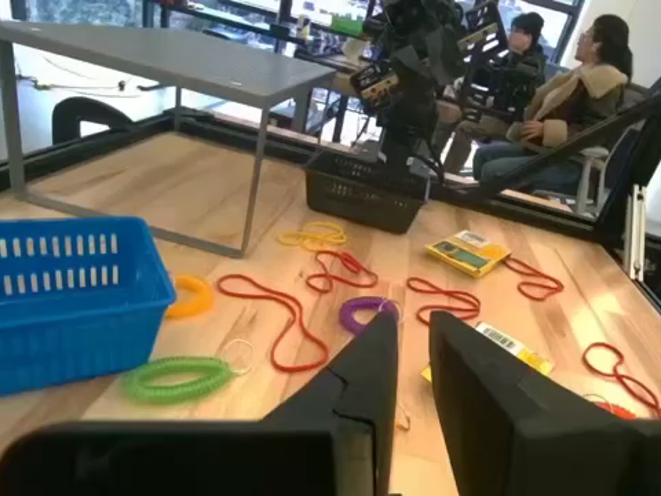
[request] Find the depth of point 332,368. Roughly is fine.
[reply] 7cm
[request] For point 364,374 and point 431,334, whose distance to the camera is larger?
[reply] Point 431,334
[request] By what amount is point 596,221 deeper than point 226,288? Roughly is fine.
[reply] 30cm
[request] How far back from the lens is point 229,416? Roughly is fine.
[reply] 27cm
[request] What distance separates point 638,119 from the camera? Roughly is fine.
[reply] 60cm
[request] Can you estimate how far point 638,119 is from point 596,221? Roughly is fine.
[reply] 17cm
